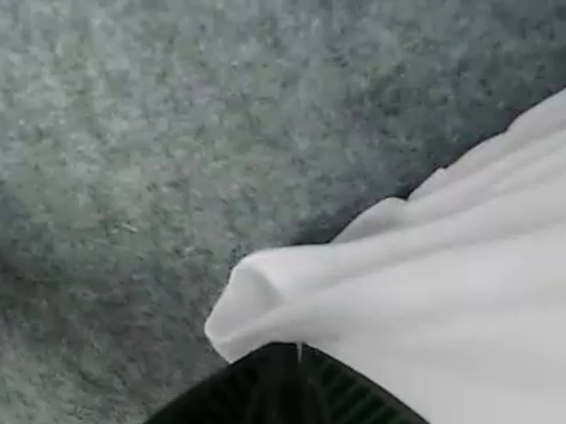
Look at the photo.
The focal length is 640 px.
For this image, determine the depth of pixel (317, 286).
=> 13.2 cm
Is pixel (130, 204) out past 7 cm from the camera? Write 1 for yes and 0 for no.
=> 1
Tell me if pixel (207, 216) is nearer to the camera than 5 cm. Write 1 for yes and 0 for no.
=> 0
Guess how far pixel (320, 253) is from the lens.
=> 13.0 cm
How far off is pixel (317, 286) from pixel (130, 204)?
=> 4.2 cm
